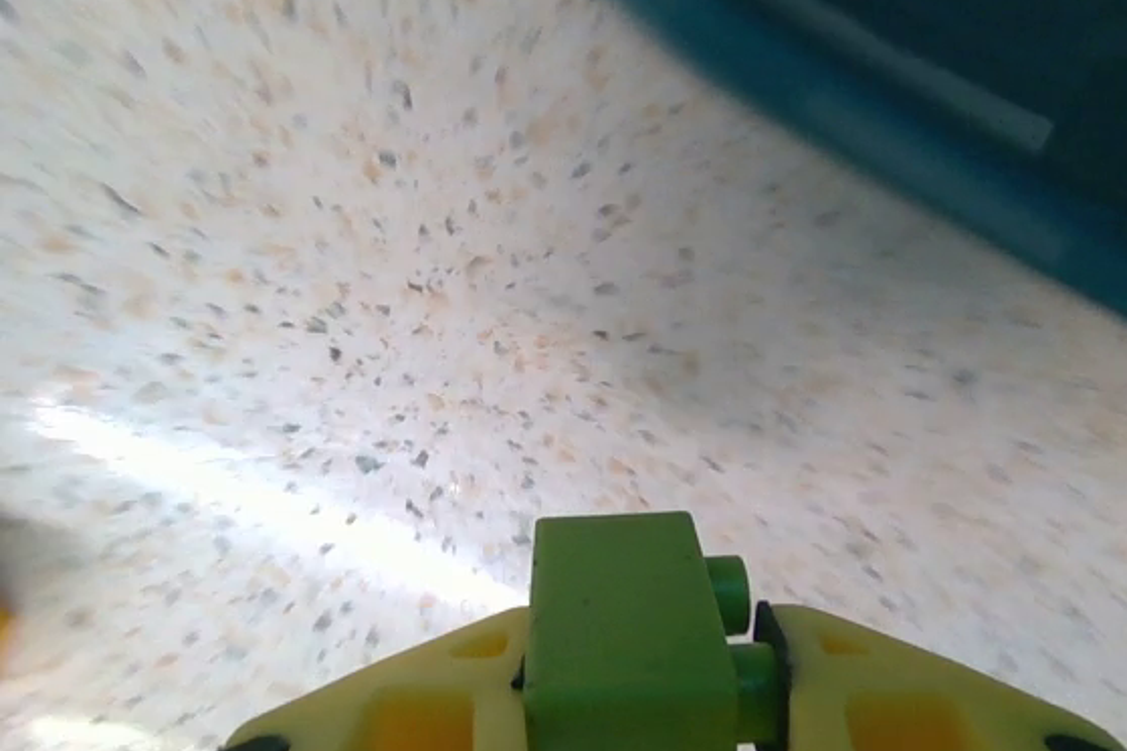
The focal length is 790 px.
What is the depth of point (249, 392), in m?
0.14
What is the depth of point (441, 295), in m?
0.14
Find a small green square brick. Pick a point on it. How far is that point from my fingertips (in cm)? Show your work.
Where the fingertips would meet: at (661, 651), depth ≈ 9.3 cm
Small green square brick: at (631, 673), depth ≈ 6.9 cm
Forward = object depth - fingertip depth = 6.9 - 9.3 = -2.4 cm
Right of the fingertips ≈ -0.3 cm
Down from the fingertips ≈ -0.7 cm
Distance = √(forward² + right² + down²) = √((-2.4)² + (-0.3)² + (-0.7)²) = 2.5 cm
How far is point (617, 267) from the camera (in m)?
0.14
